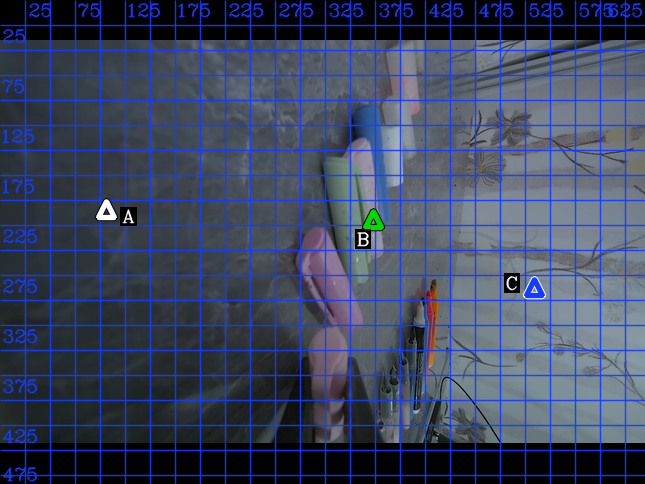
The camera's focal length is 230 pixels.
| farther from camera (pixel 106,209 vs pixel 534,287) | pixel 534,287 |
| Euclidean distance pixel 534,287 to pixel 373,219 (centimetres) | 70.0 |
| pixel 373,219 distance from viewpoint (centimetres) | 11.5 |
